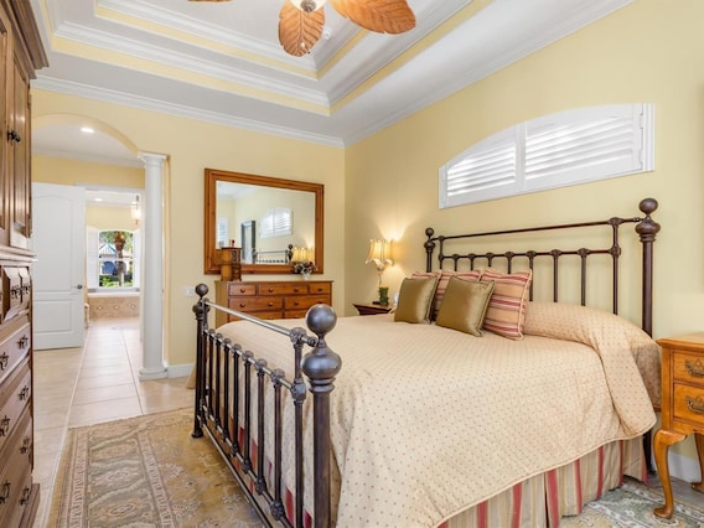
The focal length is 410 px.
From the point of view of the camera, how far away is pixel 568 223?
8.89 ft

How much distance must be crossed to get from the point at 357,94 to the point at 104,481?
3.64 meters

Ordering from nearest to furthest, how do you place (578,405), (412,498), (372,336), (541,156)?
(412,498) → (578,405) → (372,336) → (541,156)

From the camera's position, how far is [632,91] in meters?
2.39

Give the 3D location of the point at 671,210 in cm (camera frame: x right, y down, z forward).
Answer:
(178, -30, 221)

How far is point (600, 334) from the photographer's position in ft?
6.55

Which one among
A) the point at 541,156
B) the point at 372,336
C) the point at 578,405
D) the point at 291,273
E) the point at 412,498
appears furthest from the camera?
the point at 291,273

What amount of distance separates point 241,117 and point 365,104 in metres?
1.43

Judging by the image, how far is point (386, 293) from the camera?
4.19 metres

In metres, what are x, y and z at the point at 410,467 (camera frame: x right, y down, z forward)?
(0.18, 0.64, 1.26)

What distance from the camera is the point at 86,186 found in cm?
617

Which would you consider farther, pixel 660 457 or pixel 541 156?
pixel 541 156

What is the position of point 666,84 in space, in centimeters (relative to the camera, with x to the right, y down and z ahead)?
(178, -101, 224)

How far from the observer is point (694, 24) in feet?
6.99

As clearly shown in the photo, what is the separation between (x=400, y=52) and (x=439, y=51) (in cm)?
36

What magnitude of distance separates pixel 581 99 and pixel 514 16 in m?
0.71

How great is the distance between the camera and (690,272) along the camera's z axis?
2130 mm

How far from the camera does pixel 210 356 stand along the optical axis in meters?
2.66

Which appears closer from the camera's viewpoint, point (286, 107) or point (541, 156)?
point (541, 156)

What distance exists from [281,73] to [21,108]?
2.56 m

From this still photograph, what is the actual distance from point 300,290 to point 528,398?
3.31 meters

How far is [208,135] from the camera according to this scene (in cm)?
453

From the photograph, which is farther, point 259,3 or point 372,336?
point 259,3
